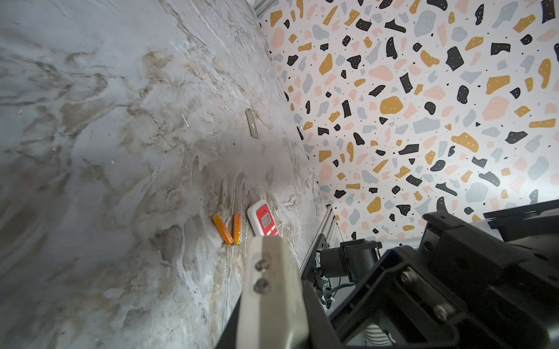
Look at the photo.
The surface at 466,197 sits 623 millimetres from the camera.
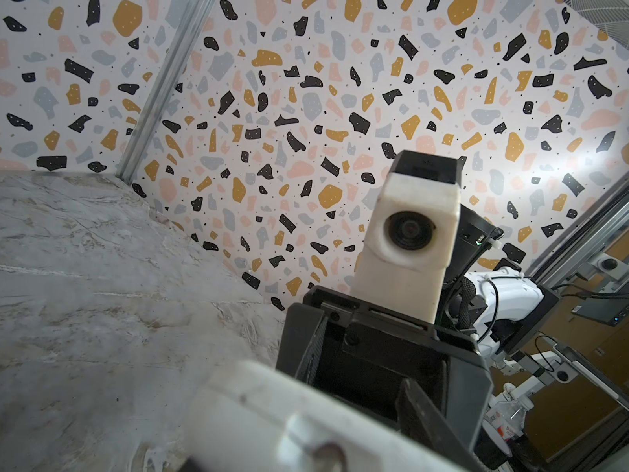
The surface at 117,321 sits 410 millimetres from the camera.
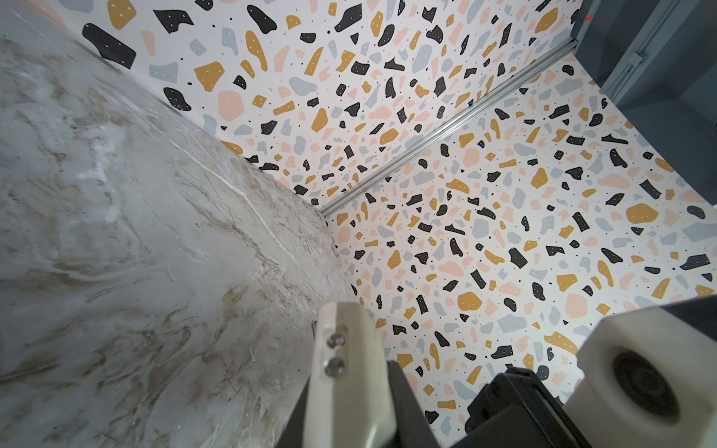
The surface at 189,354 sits 256 millimetres from the camera.
